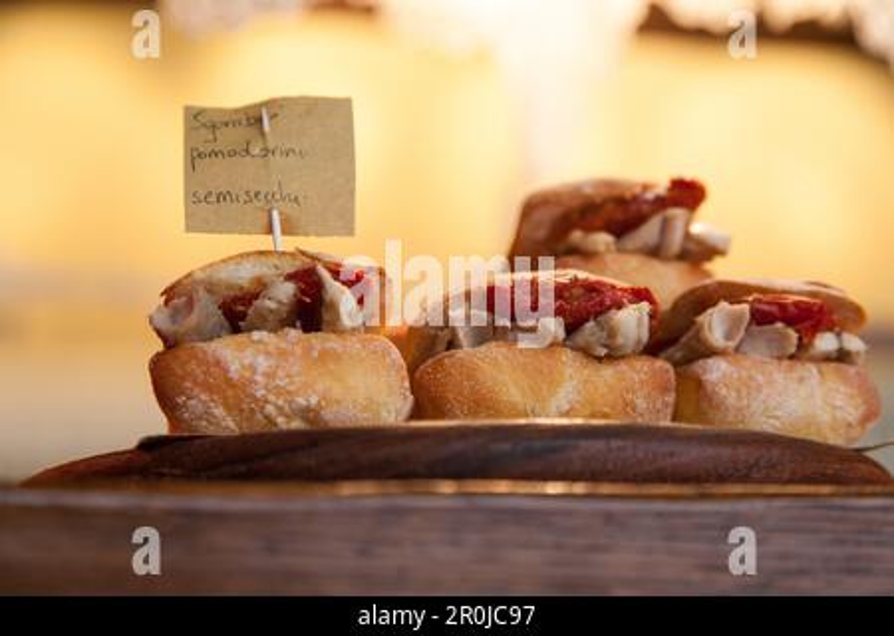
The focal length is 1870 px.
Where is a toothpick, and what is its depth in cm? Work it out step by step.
Location: (273, 211)
Edge pixels: (263, 106), (279, 251)
Size in pixels = √((279 - 263)² + (251 - 106)²) = 146 px
Actual size ≈ 4.6 cm
Depth = focal length × actual size / size in pixels = 1870 × 4.6 / 146 = 58.9 cm
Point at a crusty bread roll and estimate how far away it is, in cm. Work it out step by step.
Location: (281, 382)
Edge pixels: (153, 386), (408, 378)
Size in pixels = √((408 - 153)² + (386 - 378)²) = 255 px
Actual size ≈ 7.6 cm
Depth = focal length × actual size / size in pixels = 1870 × 7.6 / 255 = 55.7 cm
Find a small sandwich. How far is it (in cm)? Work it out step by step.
Location: (541, 352)
Edge pixels: (406, 350), (672, 368)
Size in pixels = √((672 - 406)² + (368 - 350)²) = 267 px
Actual size ≈ 8.4 cm
Depth = focal length × actual size / size in pixels = 1870 × 8.4 / 267 = 58.8 cm
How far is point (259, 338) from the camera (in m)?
0.562
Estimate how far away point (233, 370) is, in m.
0.560
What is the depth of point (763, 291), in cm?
62.9
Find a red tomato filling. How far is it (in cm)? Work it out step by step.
Location: (577, 299)
Edge pixels: (487, 299), (656, 301)
Size in pixels = √((656 - 487)² + (301 - 299)²) = 169 px
Actual size ≈ 5.3 cm
Depth = focal length × actual size / size in pixels = 1870 × 5.3 / 169 = 58.6 cm
